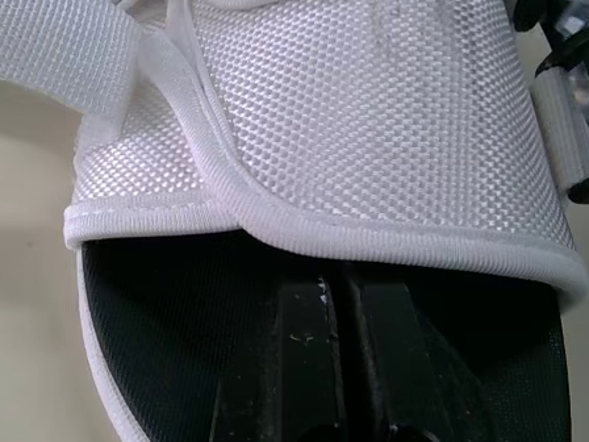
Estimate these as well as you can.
camera range to pixel [476, 113] - 9 centimeters
camera range to the black footbed at pixel [140, 346] - 10 centimeters
camera range to pixel [91, 324] - 10 centimeters
camera range to pixel [410, 161] - 9 centimeters
